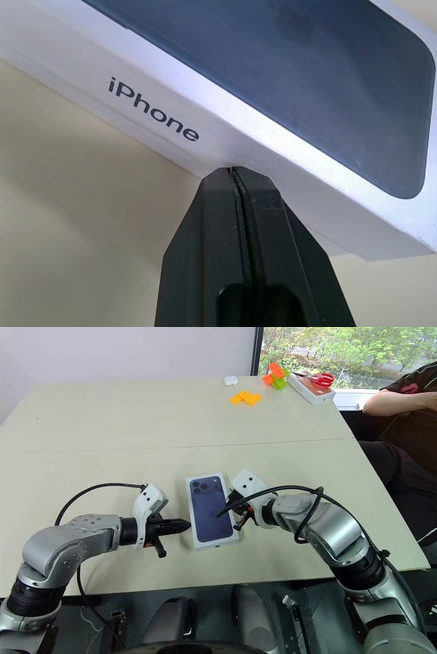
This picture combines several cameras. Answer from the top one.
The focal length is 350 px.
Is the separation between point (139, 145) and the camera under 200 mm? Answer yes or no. yes
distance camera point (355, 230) Around 102 mm.
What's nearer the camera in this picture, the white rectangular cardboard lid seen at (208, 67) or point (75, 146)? I'd say the white rectangular cardboard lid seen at (208, 67).
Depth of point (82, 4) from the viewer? About 80 mm from the camera.
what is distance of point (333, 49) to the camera It's roughly 111 mm from the lens.
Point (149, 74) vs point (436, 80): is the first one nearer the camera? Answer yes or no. yes
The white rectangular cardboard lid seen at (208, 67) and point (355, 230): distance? Estimated: 62 mm.
